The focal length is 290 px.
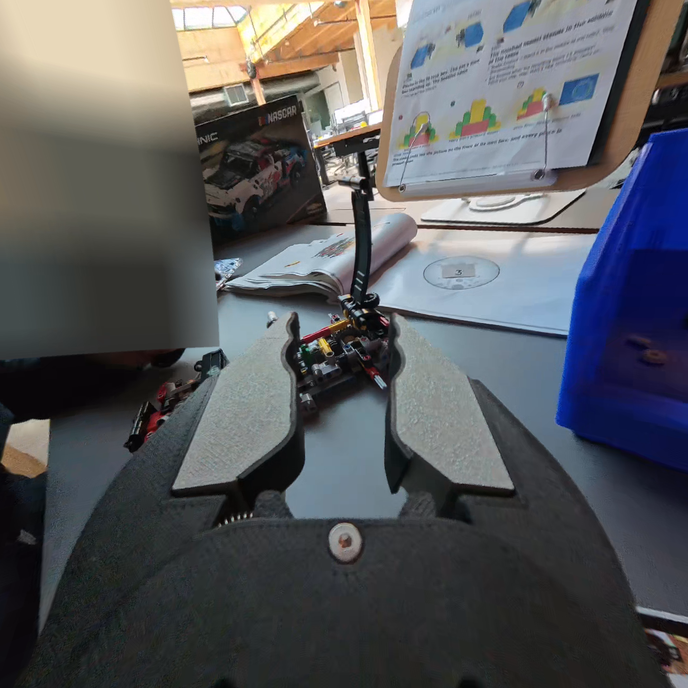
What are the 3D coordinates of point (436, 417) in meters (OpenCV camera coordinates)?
(0.025, 0.020, 0.079)

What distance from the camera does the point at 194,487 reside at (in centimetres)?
6.2

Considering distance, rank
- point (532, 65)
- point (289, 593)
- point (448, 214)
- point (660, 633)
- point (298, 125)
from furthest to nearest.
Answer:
1. point (298, 125)
2. point (448, 214)
3. point (532, 65)
4. point (660, 633)
5. point (289, 593)

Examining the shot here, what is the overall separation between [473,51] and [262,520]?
1.882 ft

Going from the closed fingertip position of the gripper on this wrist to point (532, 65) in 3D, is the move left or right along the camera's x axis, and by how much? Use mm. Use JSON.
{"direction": "right", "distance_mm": 227}

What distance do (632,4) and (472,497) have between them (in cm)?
50.8

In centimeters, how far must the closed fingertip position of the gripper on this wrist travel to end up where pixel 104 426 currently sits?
29.4

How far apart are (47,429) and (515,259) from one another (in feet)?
7.31

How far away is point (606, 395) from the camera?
0.13 m

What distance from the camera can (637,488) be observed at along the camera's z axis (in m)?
0.14

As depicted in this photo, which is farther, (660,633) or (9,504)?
(9,504)

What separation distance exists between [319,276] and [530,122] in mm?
320

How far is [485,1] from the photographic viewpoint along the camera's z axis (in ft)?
1.23

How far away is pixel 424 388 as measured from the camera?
89 millimetres

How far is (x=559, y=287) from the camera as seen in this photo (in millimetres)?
279

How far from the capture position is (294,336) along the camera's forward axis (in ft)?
0.39

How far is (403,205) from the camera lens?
681 millimetres

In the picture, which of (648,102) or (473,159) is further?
(473,159)

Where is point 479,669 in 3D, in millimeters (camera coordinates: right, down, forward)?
(18, 42, 38)

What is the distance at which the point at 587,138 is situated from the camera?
32.1 cm

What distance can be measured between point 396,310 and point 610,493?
0.723 ft

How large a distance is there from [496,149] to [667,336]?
30.6cm

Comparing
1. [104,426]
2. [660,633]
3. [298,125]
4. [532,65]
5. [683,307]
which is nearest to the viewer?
[660,633]

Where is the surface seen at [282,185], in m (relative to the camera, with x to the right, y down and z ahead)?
(-0.164, -0.422, 0.767)

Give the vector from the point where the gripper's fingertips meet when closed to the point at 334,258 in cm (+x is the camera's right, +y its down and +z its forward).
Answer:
(-1.3, -9.9, 23.0)

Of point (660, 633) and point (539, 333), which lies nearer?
point (660, 633)

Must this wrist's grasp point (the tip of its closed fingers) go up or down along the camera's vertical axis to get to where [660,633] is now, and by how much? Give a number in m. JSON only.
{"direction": "down", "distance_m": 0.121}
